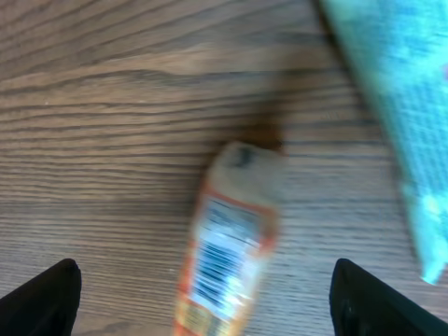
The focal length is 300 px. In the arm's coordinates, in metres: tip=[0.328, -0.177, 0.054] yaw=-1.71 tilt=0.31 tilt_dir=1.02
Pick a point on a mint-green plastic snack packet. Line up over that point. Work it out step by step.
Mint-green plastic snack packet: pixel (420, 43)
Where the gripper would land: (221, 225)
Error right in the picture ≈ 0.058 m
Error up in the picture ≈ 0.069 m
Picture right, in the arm's axes = (cos(yaw), sin(yaw)) = (cos(-1.71), sin(-1.71)) = (-0.139, -0.990)
Picture up, in the arm's axes = (-sin(yaw), cos(yaw)) = (0.990, -0.139)
Move = error right * picture right + error up * picture up = 0.058 * (-0.139, -0.990) + 0.069 * (0.990, -0.139) = (0.060, -0.067) m
Goal = tip + move = (0.328, -0.177) + (0.060, -0.067) = (0.388, -0.244) m
Distance to move = sqrt(0.060^2 + (-0.067)^2) = 0.090 m
Lined up before moving (within 0.02 m)? 0.090 >= 0.02, so no
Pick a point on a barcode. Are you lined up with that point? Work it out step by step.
Barcode: pixel (219, 259)
Where the gripper would land: (221, 225)
Error right in the picture ≈ 0.000 m
Error up in the picture ≈ -0.016 m
Picture right, in the arm's axes = (cos(yaw), sin(yaw)) = (cos(-1.71), sin(-1.71)) = (-0.139, -0.990)
Picture up, in the arm's axes = (-sin(yaw), cos(yaw)) = (0.990, -0.139)
Move = error right * picture right + error up * picture up = 0.000 * (-0.139, -0.990) + (-0.016) * (0.990, -0.139) = (-0.016, 0.002) m
Goal = tip + move = (0.328, -0.177) + (-0.016, 0.002) = (0.312, -0.175) m
Distance to move = sqrt((-0.016)^2 + 0.002^2) = 0.016 m
Lined up (within 0.02 m)? 0.016 < 0.02, so yes
